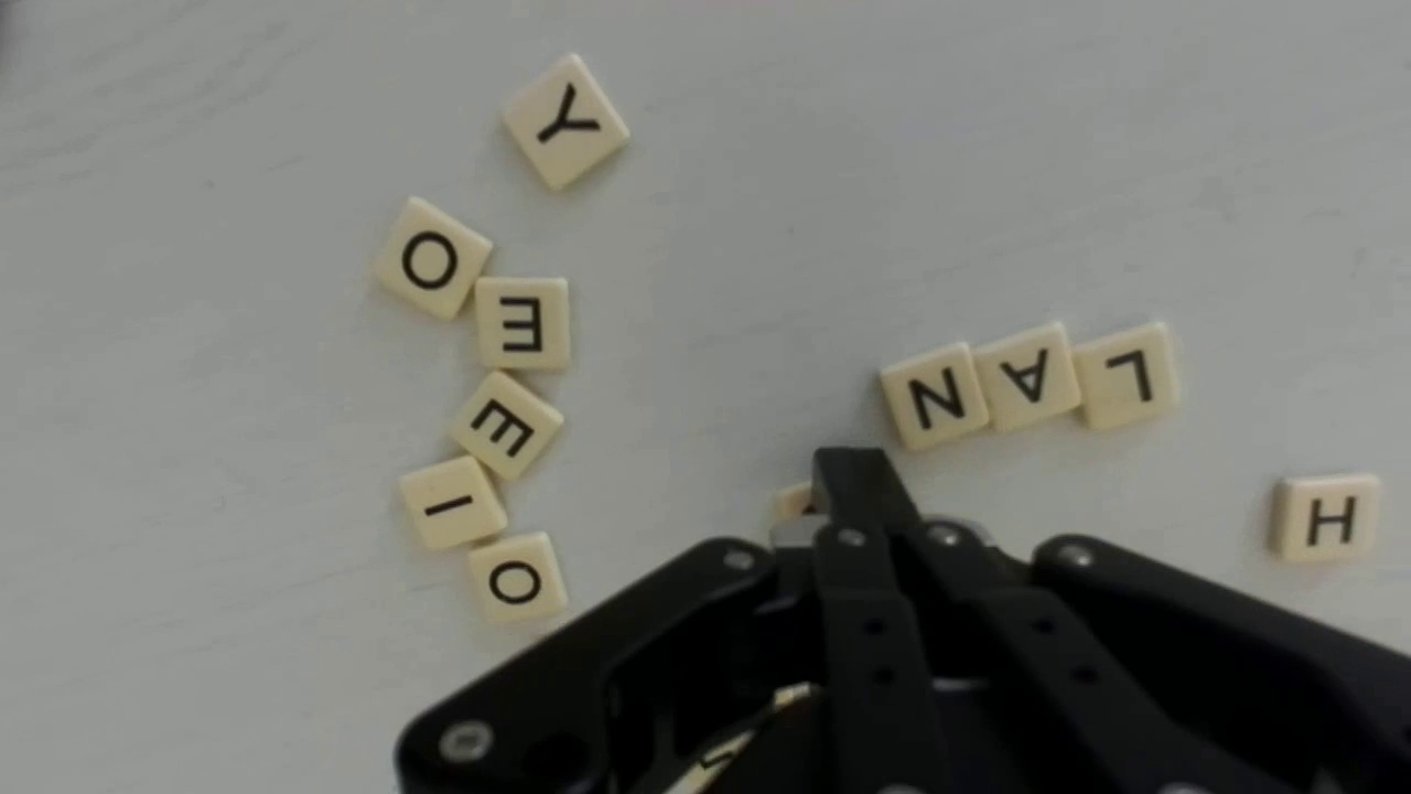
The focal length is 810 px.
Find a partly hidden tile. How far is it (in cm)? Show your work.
Pixel: (521, 304)
Opposite edges: (477, 323), (569, 323)
Size in pixels = 569 − 477 = 92 px
Real size ≈ 1.9 cm
Distance from the camera = focal length × real size ÷ size in pixels = 810 × 1.9 ÷ 92 = 16.7 cm
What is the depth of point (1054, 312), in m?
0.167
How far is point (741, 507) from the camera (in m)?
0.180
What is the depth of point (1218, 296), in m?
0.165
